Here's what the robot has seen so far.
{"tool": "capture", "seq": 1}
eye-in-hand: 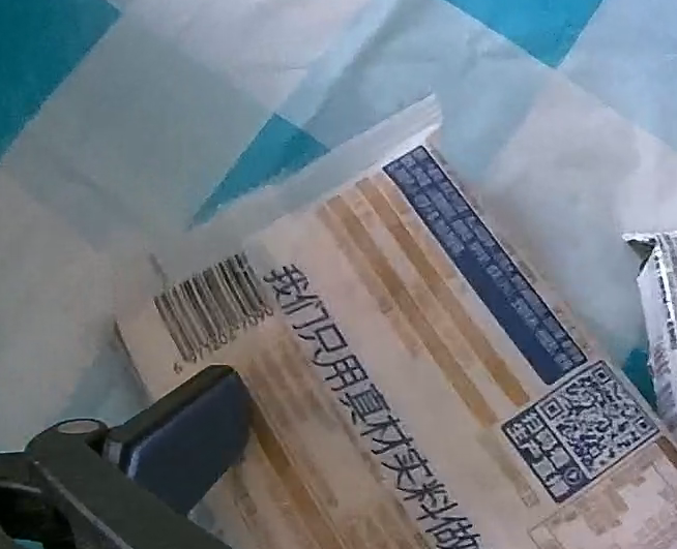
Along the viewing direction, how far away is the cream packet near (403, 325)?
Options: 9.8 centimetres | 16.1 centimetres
16.1 centimetres
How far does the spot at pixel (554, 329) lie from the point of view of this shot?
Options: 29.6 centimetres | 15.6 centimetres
15.6 centimetres
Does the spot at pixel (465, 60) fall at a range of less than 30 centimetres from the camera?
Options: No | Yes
Yes
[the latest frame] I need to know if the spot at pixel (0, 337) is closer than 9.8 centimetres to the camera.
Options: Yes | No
No
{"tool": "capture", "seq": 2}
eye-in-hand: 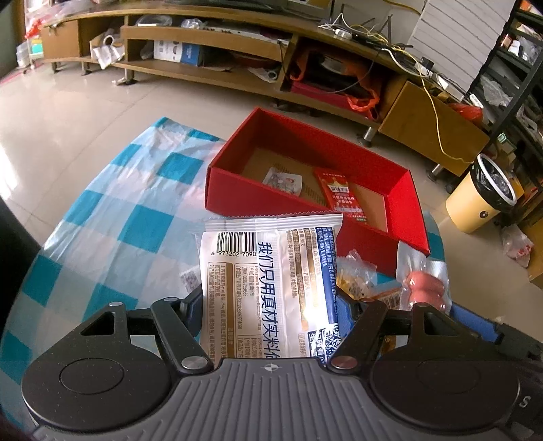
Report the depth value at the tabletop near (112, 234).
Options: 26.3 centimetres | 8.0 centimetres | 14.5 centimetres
26.3 centimetres
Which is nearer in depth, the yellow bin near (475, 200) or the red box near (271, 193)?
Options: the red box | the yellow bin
the red box
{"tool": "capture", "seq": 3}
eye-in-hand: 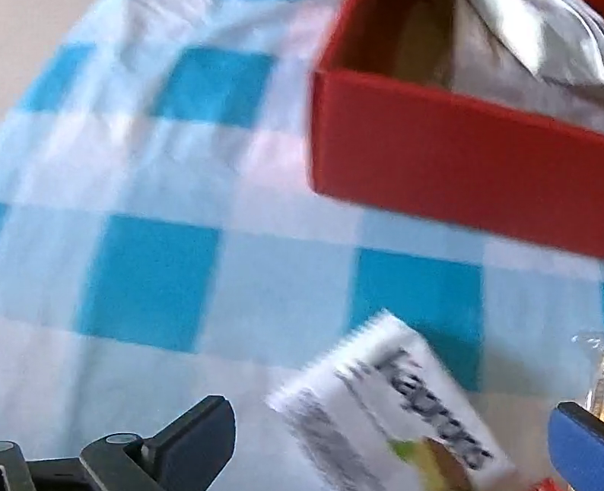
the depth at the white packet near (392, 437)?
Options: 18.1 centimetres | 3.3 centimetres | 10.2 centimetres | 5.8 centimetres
18.1 centimetres
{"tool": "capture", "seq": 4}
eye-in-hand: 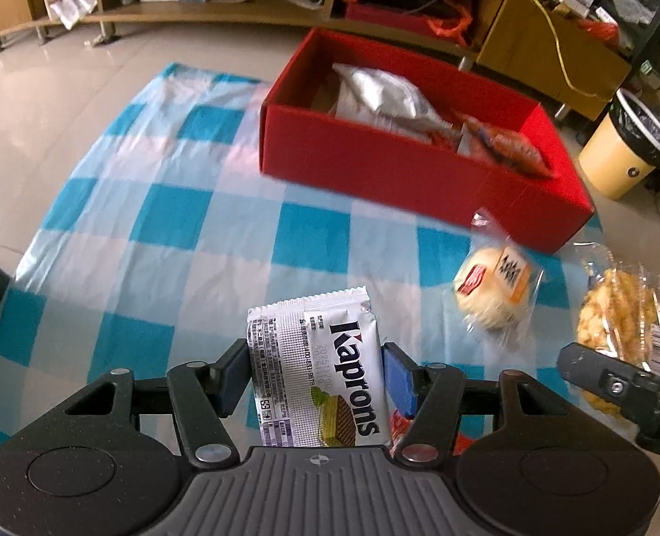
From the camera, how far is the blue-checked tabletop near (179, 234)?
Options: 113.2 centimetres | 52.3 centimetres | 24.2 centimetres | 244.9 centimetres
24.2 centimetres
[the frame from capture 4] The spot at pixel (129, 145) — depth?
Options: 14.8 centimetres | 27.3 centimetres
27.3 centimetres
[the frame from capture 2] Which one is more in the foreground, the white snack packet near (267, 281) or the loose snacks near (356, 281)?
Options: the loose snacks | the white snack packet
the white snack packet
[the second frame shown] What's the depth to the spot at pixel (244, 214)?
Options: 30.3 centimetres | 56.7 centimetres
30.3 centimetres
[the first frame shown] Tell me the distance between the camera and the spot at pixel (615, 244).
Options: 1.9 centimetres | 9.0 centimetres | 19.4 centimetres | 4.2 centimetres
19.4 centimetres
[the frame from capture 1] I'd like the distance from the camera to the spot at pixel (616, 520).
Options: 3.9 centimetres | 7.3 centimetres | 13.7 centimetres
13.7 centimetres
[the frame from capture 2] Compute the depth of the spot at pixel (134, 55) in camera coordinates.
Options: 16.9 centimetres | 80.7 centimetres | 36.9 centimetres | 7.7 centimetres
80.7 centimetres
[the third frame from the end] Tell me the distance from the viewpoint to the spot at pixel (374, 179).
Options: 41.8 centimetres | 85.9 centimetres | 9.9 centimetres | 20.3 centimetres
41.8 centimetres
